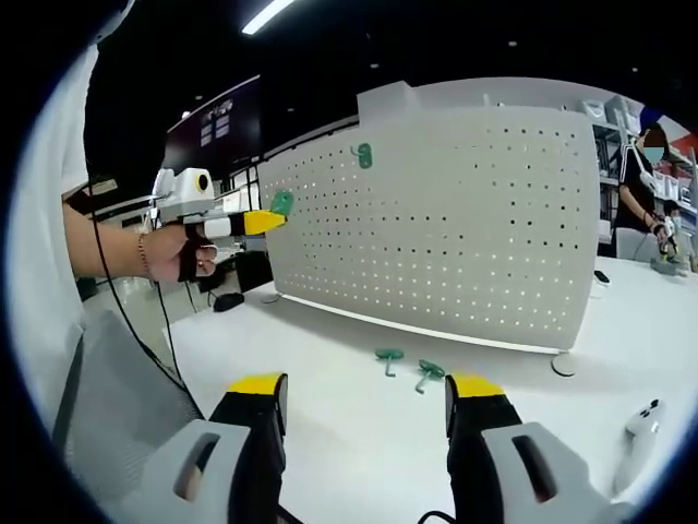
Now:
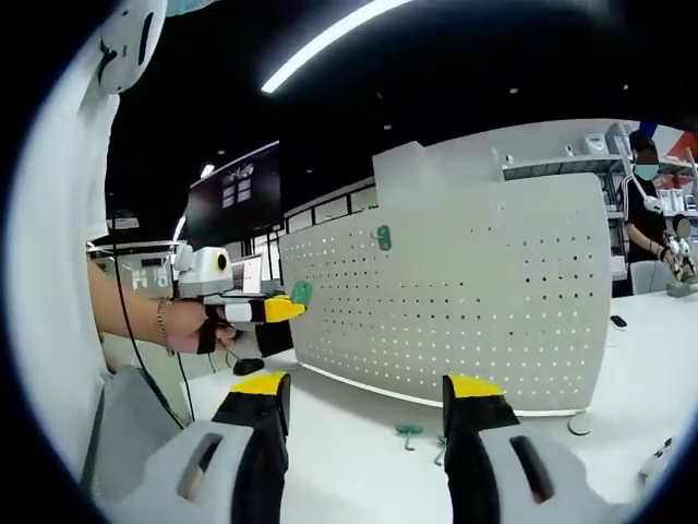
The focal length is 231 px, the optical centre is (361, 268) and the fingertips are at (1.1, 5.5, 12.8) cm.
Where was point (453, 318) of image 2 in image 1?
[434, 247]
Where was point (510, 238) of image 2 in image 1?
[495, 167]
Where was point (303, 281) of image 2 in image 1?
[283, 192]
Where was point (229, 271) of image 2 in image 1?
[210, 192]
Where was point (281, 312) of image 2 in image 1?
[261, 224]
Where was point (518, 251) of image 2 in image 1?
[502, 180]
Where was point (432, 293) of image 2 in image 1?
[413, 226]
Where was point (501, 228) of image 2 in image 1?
[485, 154]
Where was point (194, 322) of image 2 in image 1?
[175, 246]
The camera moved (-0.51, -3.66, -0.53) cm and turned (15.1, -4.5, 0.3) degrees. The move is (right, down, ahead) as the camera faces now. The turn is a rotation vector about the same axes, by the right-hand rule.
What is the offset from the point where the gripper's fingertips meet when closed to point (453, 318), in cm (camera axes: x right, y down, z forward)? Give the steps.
Same point in image 1: (434, 247)
Lens distortion: too large to triangulate
Estimated depth ≈ 33.8 cm
Right of the camera ≈ 14.3 cm
Down from the camera ≈ 7.8 cm
Offset = (right, down, depth) - fingertips = (14.3, 7.8, 33.8) - (1.1, 5.5, 12.8) = (13.2, 2.3, 21.0) cm
Would closing now pinch that exact spot? no
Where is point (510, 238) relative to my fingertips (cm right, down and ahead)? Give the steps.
Same point in image 1: (495, 167)
Lens distortion: too large to triangulate
Estimated depth ≈ 27.4 cm
Right of the camera ≈ 20.9 cm
Down from the camera ≈ -4.2 cm
Offset = (right, down, depth) - fingertips = (20.9, -4.2, 27.4) - (1.1, 5.5, 12.8) = (19.8, -9.7, 14.6) cm
Would closing now pinch that exact spot? no
